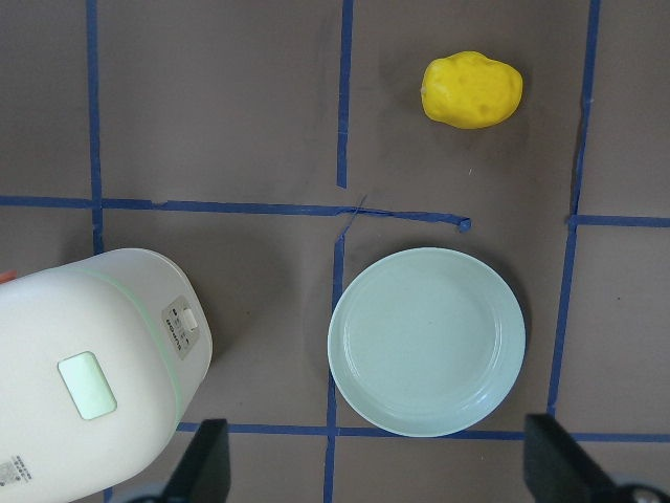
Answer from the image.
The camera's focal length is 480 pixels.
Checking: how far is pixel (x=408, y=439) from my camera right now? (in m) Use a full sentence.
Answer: The distance from the camera to pixel (x=408, y=439) is 0.530 meters.
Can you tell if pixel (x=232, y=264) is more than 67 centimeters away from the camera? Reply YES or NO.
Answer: NO
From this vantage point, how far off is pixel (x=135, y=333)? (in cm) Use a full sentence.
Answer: Pixel (x=135, y=333) lies at roughly 33.6 centimeters from the camera.
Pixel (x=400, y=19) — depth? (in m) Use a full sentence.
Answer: From the lens, pixel (x=400, y=19) is about 0.462 meters away.
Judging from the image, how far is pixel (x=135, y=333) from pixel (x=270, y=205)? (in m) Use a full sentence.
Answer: Pixel (x=270, y=205) lies at a distance from pixel (x=135, y=333) of about 0.197 meters.
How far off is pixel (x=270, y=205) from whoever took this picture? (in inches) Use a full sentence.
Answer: The distance between the lens and pixel (x=270, y=205) is 19.2 inches.
